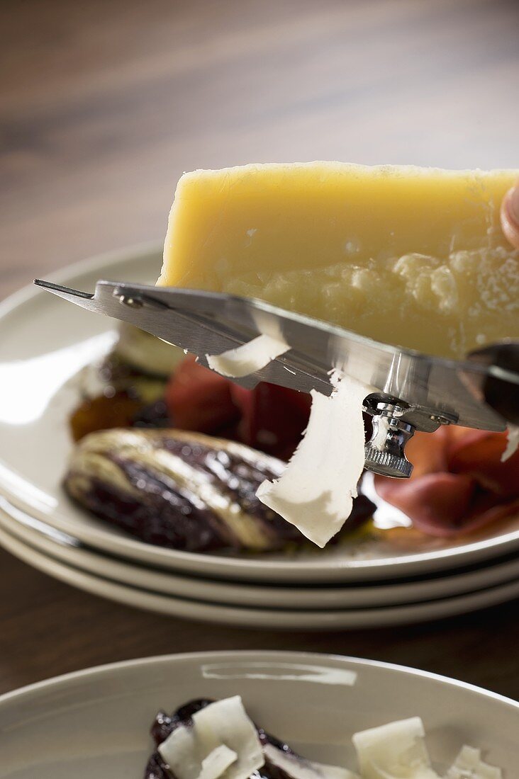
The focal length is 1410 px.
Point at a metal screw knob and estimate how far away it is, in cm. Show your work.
Pixel: (388, 442)
Opposite edges: (388, 404), (389, 475)
Span in the image = sqrt((389 - 388)^2 + (475 - 404)^2) = 71 px
Actual span ≈ 1.9 cm
Distance from the camera = focal length * actual span / span in the image = 1410 * 1.9 / 71 = 37.7 cm
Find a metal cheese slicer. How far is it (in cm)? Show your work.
Pixel: (320, 353)
Opposite edges: (39, 280), (515, 416)
Span in the image = sqrt((515 - 39)^2 + (416 - 280)^2) = 495 px
Actual span ≈ 11.6 cm
Distance from the camera = focal length * actual span / span in the image = 1410 * 11.6 / 495 = 33.0 cm
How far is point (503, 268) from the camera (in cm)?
38.4
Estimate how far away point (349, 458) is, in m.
0.382
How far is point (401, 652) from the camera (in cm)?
56.6
